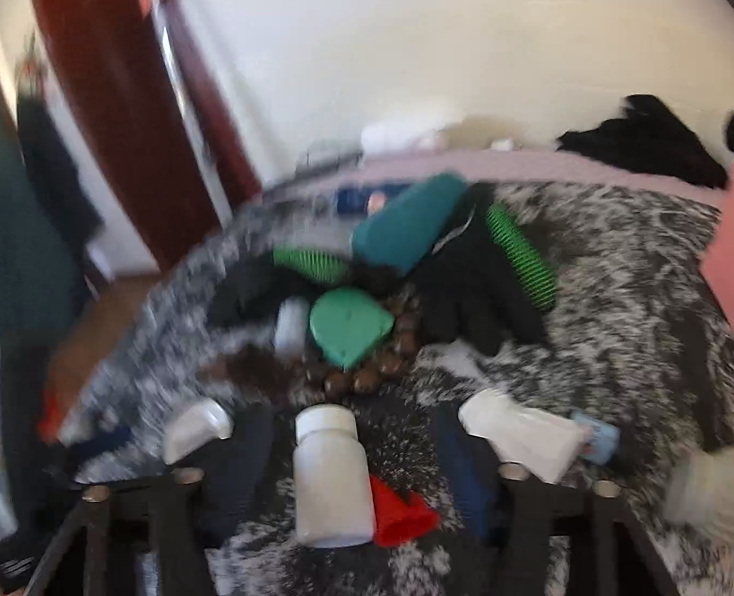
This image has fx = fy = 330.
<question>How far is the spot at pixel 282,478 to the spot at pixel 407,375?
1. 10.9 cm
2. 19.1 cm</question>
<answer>1.</answer>
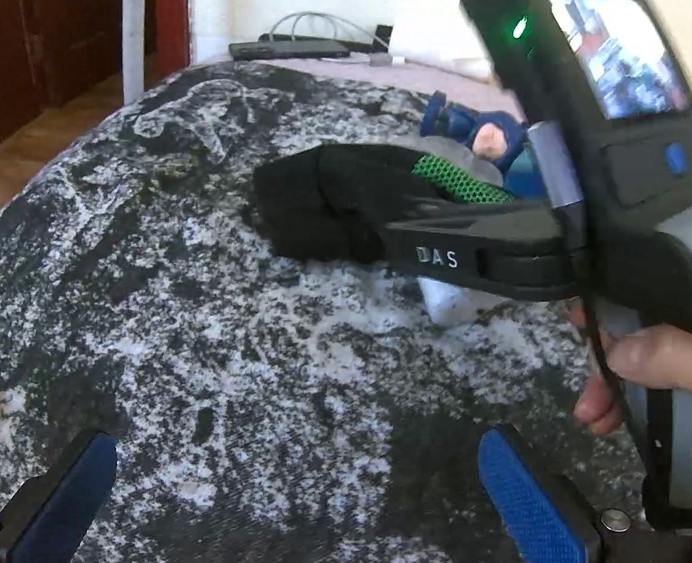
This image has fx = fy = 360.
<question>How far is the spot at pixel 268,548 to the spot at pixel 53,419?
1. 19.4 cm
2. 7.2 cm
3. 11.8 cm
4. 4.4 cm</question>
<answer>3.</answer>
